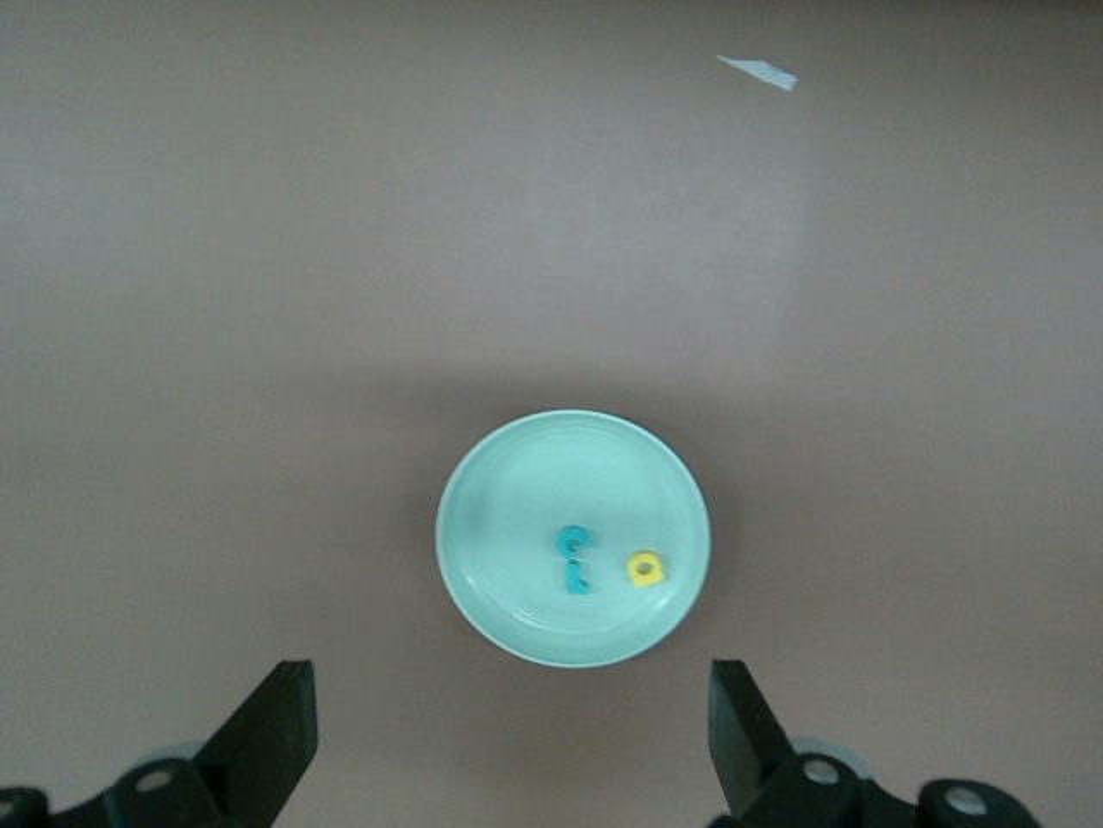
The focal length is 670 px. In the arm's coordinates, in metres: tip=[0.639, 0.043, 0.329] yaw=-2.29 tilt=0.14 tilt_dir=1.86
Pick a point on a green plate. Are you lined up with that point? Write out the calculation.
Green plate: pixel (519, 492)
Where the gripper would land: (576, 416)
Gap right in the image ~ -0.044 m
Gap up in the image ~ -0.061 m
Image right, in the arm's axes = (cos(yaw), sin(yaw)) = (cos(-2.29), sin(-2.29)) = (-0.659, -0.752)
Image up, in the arm's axes = (-sin(yaw), cos(yaw)) = (0.752, -0.659)
Move = gap right * image right + gap up * image up = -0.044 * (-0.659, -0.752) + (-0.061) * (0.752, -0.659) = (-0.017, 0.073) m
Goal = tip + move = (0.639, 0.043) + (-0.017, 0.073) = (0.622, 0.116) m
Length of the move = sqrt((-0.017)**2 + 0.073**2) = 0.075 m
Lined up (within 0.02 m)? 0.075 >= 0.02, so no
